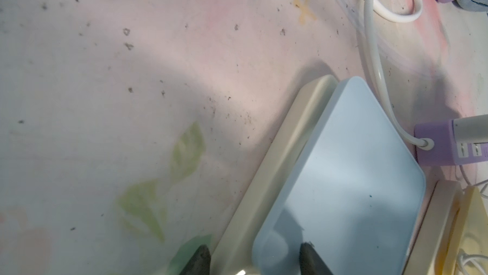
Query: Depth of the purple power strip from the viewer (millimetres)?
Result: 197 mm
Query: Which way is the purple power strip from the fingertips, left or right, and how far (millimetres)?
Result: right 211 mm
